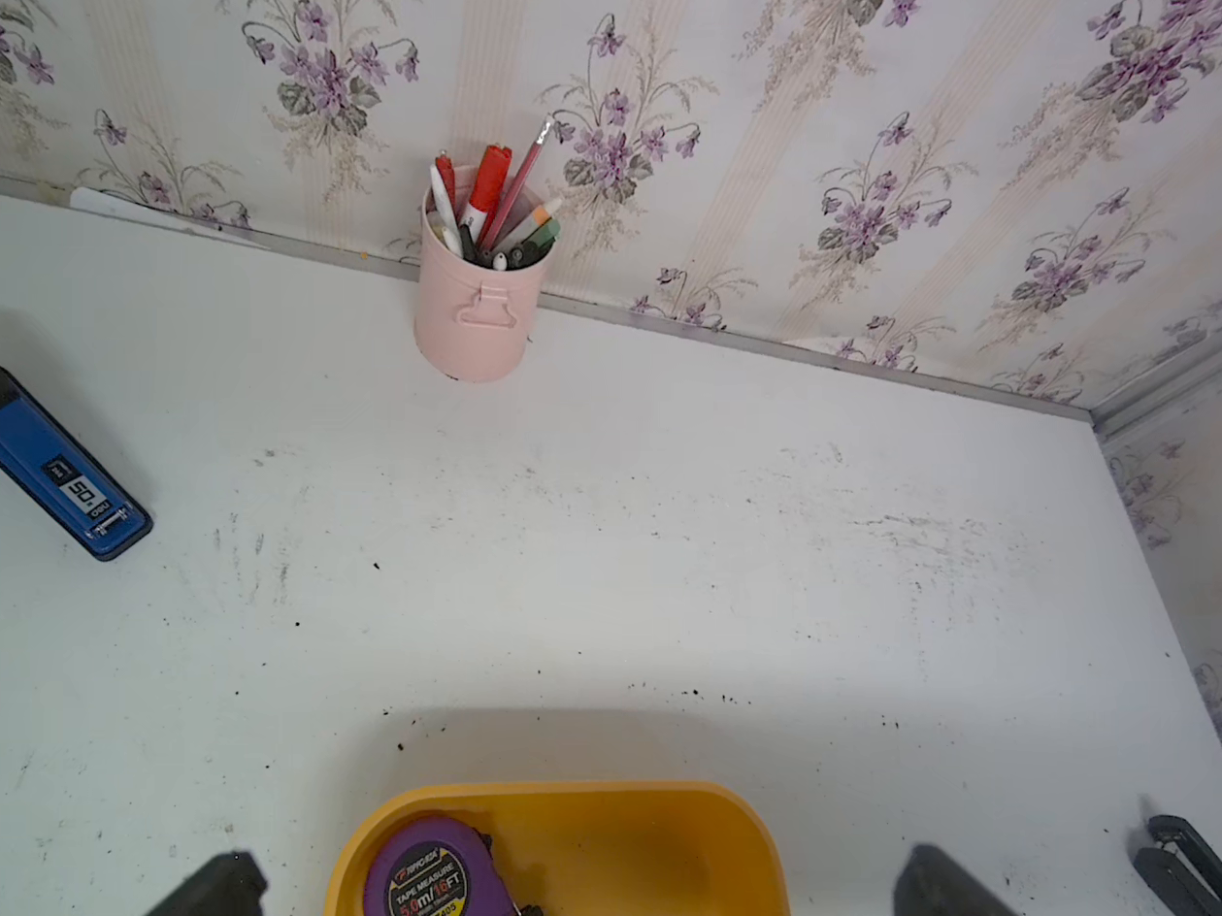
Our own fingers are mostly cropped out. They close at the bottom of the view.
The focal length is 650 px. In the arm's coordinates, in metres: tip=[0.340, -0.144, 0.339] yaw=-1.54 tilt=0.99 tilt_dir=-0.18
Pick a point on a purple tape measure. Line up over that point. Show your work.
Purple tape measure: pixel (439, 899)
Where the gripper would land: (416, 883)
Gap right in the image ≈ 0.012 m
Gap up in the image ≈ -0.007 m
Image right, in the arm's axes = (cos(yaw), sin(yaw)) = (cos(-1.54), sin(-1.54)) = (0.031, -1.000)
Image up, in the arm's axes = (-sin(yaw), cos(yaw)) = (1.000, 0.031)
Move = gap right × image right + gap up × image up = 0.012 × (0.031, -1.000) + (-0.007) × (1.000, 0.031) = (-0.007, -0.012) m
Target = tip + move = (0.340, -0.144) + (-0.007, -0.012) = (0.333, -0.156) m
Distance to move = √((-0.007)² + (-0.012)²) = 0.014 m
Lined up before the move (within 0.02 m)? 0.014 < 0.02, so yes
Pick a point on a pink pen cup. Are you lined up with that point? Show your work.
Pink pen cup: pixel (478, 306)
Where the gripper would land: (416, 883)
Gap right in the image ≈ 0.002 m
Gap up in the image ≈ 0.328 m
Image right, in the arm's axes = (cos(yaw), sin(yaw)) = (cos(-1.54), sin(-1.54)) = (0.031, -1.000)
Image up, in the arm's axes = (-sin(yaw), cos(yaw)) = (1.000, 0.031)
Move = gap right × image right + gap up × image up = 0.002 × (0.031, -1.000) + 0.328 × (1.000, 0.031) = (0.328, 0.008) m
Target = tip + move = (0.340, -0.144) + (0.328, 0.008) = (0.668, -0.136) m
Distance to move = √(0.328² + 0.008²) = 0.328 m
Lined up (within 0.02 m)? 0.328 ≥ 0.02, so no
